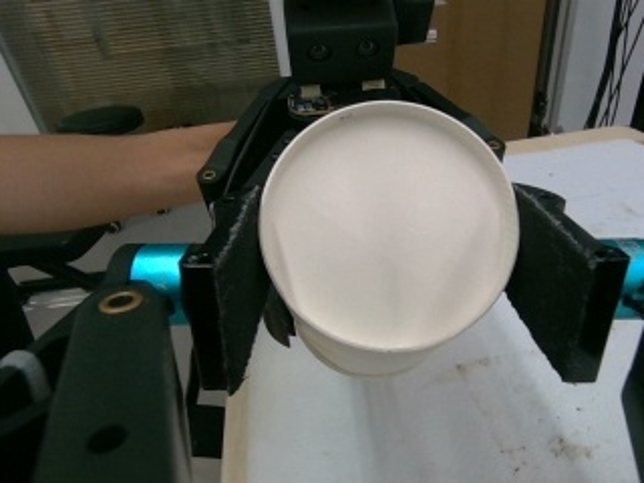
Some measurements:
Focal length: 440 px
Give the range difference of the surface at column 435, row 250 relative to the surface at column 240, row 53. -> -1.995 m
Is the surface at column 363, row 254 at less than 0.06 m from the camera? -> no
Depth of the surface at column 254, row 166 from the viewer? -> 0.179 m
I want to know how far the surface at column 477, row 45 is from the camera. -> 1.775 m
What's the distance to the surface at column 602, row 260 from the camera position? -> 0.068 m
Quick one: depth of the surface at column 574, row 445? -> 0.231 m
